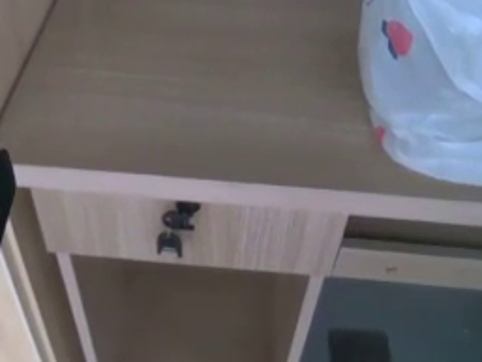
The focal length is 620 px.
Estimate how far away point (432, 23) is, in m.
0.423
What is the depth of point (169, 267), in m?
1.105
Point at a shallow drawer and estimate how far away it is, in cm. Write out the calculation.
Position in the image: (257, 239)
Edges: (39, 220), (338, 245)
Apparent span = sqrt((338 - 39)**2 + (245 - 220)**2) = 300 px
True span ~ 28.6 cm
Distance from the camera = focal length * true span / apparent span = 620 * 28.6 / 300 = 59.1 cm
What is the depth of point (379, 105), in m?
0.495
